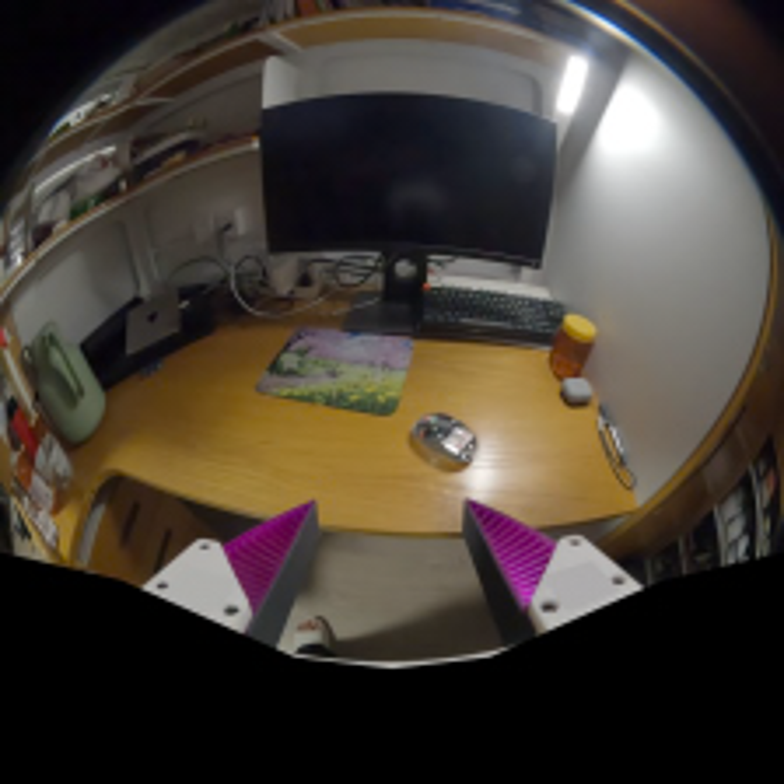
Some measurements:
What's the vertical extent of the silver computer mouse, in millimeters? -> approx. 32 mm
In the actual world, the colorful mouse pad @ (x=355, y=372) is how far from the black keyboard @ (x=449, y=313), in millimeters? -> approx. 236 mm
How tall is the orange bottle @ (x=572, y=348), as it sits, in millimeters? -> approx. 115 mm
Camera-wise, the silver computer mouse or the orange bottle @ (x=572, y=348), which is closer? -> the silver computer mouse
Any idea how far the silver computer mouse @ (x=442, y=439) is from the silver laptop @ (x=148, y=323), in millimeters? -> approx. 793 mm
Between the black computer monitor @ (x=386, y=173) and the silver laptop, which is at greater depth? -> the silver laptop
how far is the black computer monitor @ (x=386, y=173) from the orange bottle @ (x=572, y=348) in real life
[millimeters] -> approx. 476 mm
